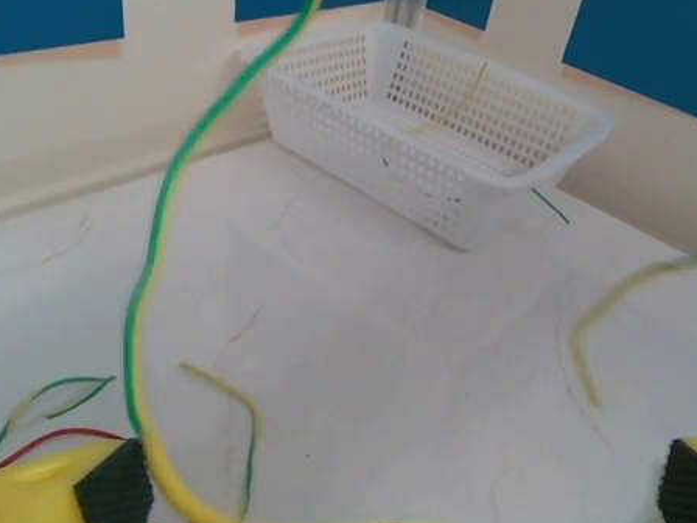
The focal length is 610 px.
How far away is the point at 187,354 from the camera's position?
443mm

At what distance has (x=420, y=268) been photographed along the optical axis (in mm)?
557

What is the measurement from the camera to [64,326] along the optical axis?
448mm

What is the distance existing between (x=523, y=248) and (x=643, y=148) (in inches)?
8.30

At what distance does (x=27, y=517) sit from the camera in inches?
2.85

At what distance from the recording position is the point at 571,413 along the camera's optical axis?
0.44 m

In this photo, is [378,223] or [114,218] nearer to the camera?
[114,218]

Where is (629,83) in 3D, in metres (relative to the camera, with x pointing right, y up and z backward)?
(0.316, 0.200, -0.659)

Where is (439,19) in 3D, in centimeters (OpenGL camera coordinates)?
(12.2, 32.2, -79.7)

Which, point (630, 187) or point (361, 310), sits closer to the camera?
point (361, 310)

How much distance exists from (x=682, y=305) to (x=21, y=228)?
597 mm

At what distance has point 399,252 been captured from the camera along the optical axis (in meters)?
0.57

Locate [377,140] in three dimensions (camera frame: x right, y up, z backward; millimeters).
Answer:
(27, 111, -558)

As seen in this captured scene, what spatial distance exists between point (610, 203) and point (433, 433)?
1.469 feet

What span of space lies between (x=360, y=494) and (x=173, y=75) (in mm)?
448

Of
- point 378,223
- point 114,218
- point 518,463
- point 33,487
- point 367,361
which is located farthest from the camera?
point 378,223

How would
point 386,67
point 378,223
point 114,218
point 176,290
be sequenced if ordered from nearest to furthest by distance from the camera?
point 176,290 < point 114,218 < point 378,223 < point 386,67

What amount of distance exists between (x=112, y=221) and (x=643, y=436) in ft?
1.53

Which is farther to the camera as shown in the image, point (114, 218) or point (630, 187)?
point (630, 187)

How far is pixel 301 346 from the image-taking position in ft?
1.52

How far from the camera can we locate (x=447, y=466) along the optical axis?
1.296 ft

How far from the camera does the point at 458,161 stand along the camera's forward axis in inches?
19.82

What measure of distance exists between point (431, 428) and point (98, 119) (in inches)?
16.41
